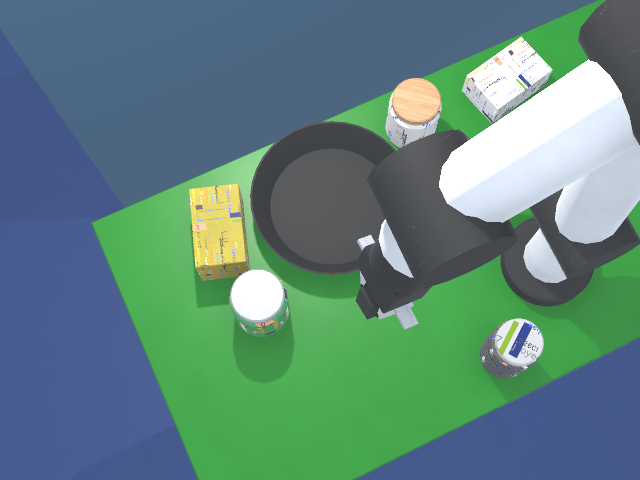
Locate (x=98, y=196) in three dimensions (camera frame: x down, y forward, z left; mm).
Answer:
(-116, 2231, 593)

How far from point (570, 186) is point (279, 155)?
503mm

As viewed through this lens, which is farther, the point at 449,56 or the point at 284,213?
the point at 449,56

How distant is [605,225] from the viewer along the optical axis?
3.002 feet

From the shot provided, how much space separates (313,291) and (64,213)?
120.5 cm

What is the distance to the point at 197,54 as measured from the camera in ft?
5.40

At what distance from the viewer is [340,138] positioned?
50.20 inches

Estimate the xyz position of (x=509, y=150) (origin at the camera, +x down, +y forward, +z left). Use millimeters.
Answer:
(-71, 661, -150)

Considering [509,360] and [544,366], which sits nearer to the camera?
[509,360]

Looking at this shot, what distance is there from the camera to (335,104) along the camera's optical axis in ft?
7.05

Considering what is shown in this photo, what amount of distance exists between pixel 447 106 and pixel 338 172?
0.21m

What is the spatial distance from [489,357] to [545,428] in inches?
39.83

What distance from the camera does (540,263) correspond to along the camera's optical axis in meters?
1.15

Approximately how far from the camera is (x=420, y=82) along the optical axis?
1.21 meters

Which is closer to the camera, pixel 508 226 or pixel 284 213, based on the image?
pixel 508 226

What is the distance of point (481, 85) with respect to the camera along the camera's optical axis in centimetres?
126.6

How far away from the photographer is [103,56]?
1511 mm
